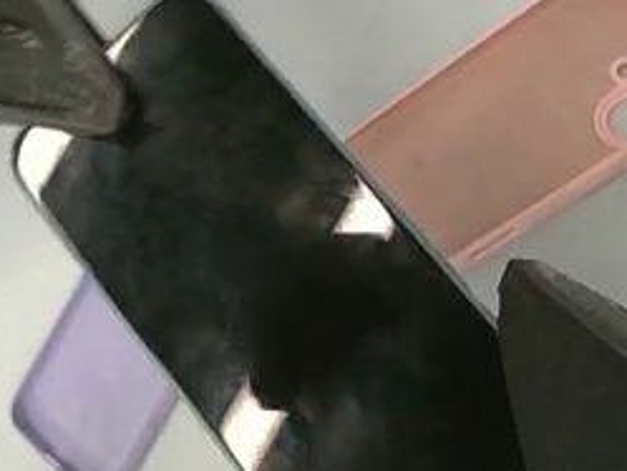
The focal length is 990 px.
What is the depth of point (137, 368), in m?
0.433
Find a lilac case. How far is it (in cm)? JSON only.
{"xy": [91, 406], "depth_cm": 44.0}
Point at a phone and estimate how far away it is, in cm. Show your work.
Pixel: (288, 298)
Edge pixels: (170, 376), (394, 204)
Size in the image = √((394 - 170)² + (376 - 204)²) = 282 px
Real size ≈ 6.9 cm
Depth = focal length × real size / size in the image = 990 × 6.9 / 282 = 24.2 cm
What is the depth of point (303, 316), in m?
0.233
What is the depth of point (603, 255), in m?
0.337
